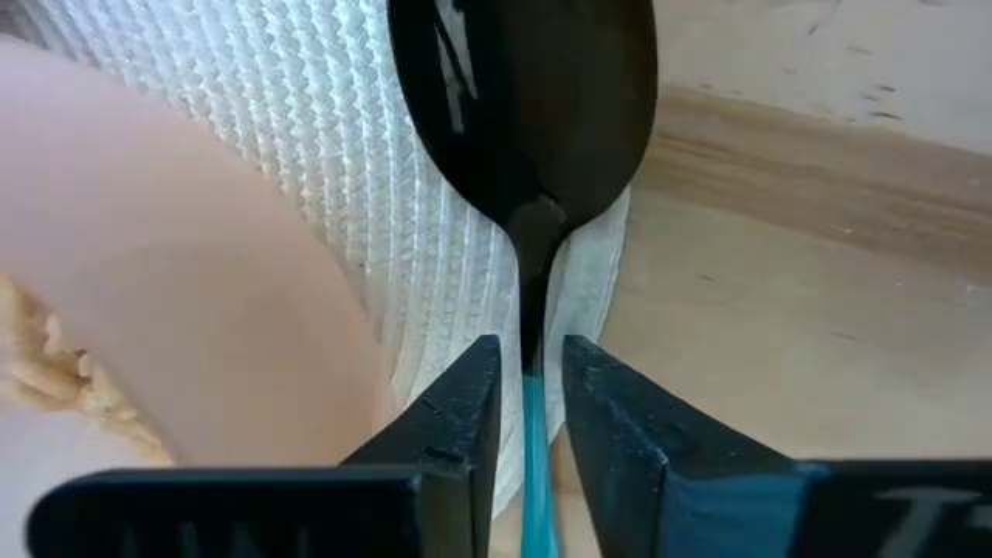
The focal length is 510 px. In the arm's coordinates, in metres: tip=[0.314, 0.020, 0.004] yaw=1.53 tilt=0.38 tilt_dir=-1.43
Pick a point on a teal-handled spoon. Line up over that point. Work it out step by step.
Teal-handled spoon: pixel (527, 109)
Spot straight below the gripper: (566, 342)
Offset right in the image ~ -0.010 m
Offset up in the image ~ 0.051 m
Image right, in the arm's axes = (cos(yaw), sin(yaw)) = (cos(1.53), sin(1.53)) = (0.041, 0.999)
Image up, in the arm's axes = (-sin(yaw), cos(yaw)) = (-0.999, 0.041)
Move = offset right * image right + offset up * image up = -0.010 * (0.041, 0.999) + 0.051 * (-0.999, 0.041) = (-0.051, -0.008) m
Goal = tip + move = (0.314, 0.020) + (-0.051, -0.008) = (0.263, 0.012) m
Distance to move = sqrt((-0.051)**2 + (-0.008)**2) = 0.052 m
Lined up before the move (within 0.02 m)? 0.052 >= 0.02, so no
